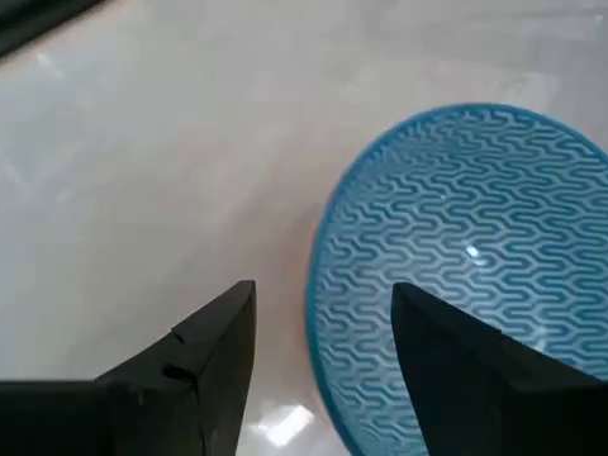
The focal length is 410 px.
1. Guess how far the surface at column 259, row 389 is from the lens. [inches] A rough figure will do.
6 in
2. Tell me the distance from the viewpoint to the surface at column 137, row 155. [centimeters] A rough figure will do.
17 cm
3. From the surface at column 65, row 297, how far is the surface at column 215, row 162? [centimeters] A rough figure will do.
8 cm
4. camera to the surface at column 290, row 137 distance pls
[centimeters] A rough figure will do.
19 cm
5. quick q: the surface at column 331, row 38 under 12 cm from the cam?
no
